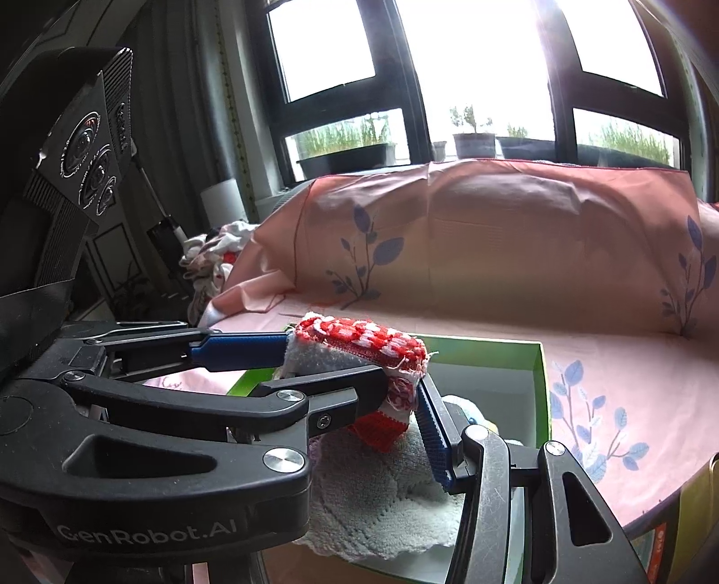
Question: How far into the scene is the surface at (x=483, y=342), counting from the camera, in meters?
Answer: 0.230 m

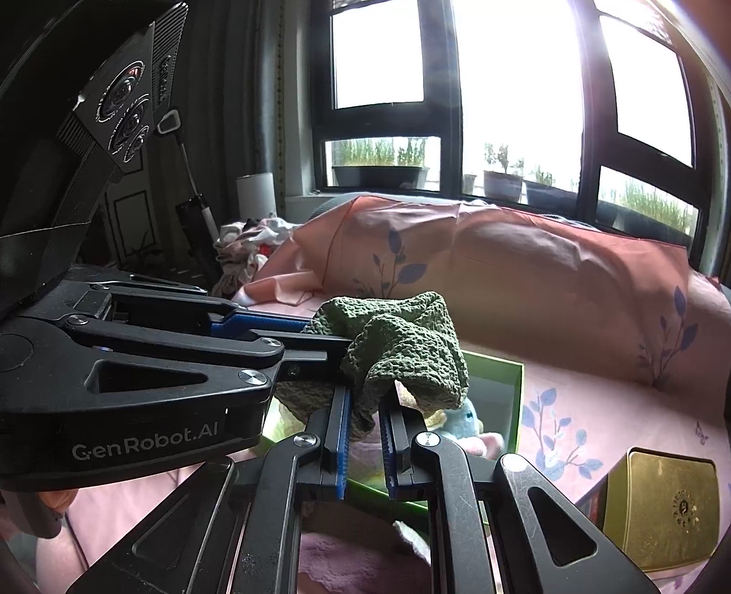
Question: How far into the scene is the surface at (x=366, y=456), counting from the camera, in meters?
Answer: 0.203 m

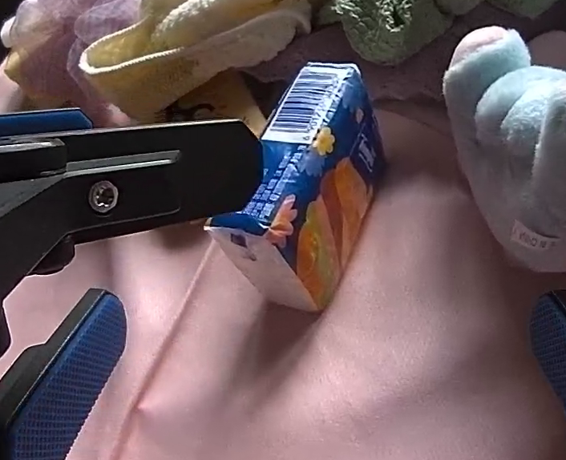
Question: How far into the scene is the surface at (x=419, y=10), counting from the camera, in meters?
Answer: 0.173 m

